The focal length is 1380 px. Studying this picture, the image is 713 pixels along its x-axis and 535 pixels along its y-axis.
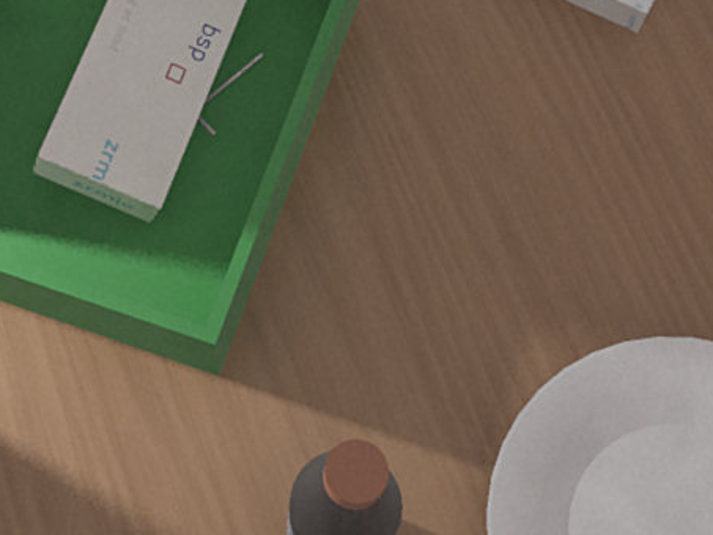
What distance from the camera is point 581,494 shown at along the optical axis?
34.73 inches

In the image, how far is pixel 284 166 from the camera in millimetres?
874

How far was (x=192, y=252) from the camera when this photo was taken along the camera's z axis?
36.22 inches

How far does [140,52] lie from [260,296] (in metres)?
0.18

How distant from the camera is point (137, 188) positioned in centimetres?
88.7

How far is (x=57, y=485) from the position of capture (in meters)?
0.87

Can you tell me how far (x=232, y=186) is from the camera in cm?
93.8

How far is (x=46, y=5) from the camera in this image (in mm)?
975

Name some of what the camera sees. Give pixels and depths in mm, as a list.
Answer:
- plate (688, 520): 881 mm

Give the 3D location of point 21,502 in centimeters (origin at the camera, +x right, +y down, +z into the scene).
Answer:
(-21.1, 14.8, 86.1)

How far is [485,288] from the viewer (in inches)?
36.52

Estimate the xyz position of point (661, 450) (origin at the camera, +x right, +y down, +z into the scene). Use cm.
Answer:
(19.3, 11.6, 89.5)
